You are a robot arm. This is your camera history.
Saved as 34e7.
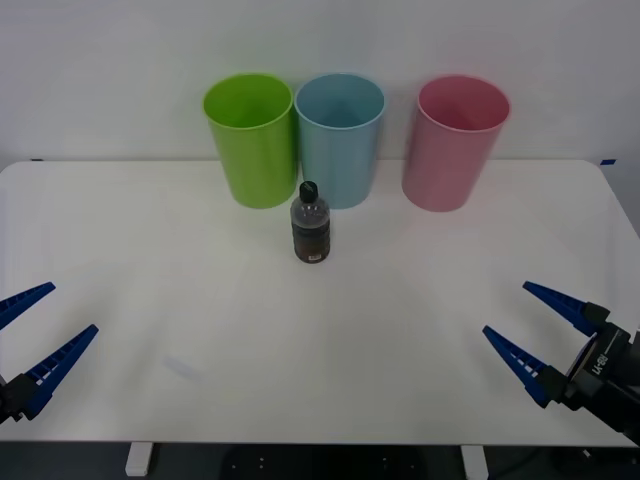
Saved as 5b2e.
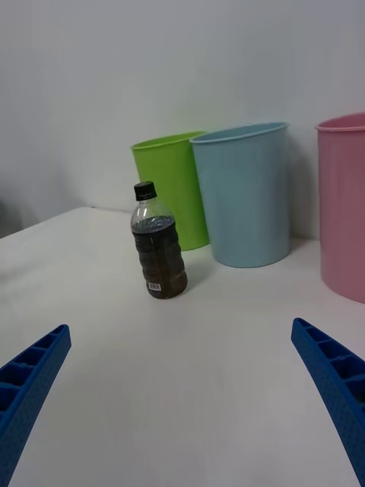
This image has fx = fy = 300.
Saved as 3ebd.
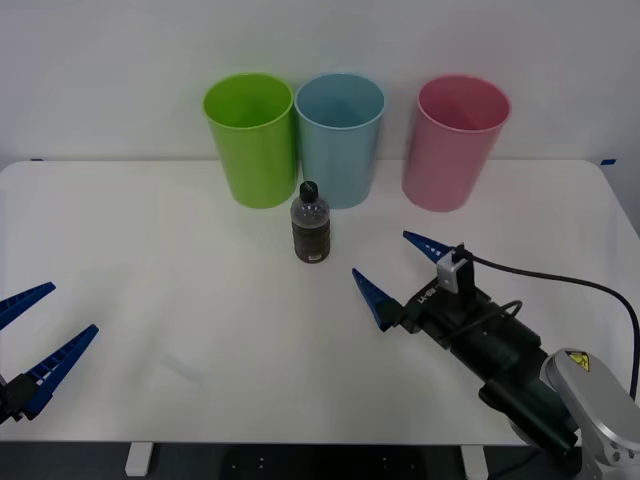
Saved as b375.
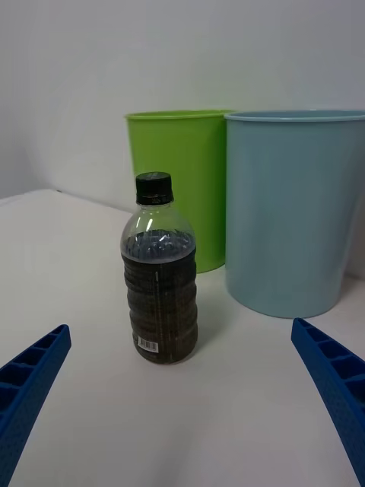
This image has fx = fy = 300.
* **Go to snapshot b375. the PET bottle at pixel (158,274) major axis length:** 7.2 inches
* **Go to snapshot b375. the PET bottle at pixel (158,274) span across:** 2.5 inches
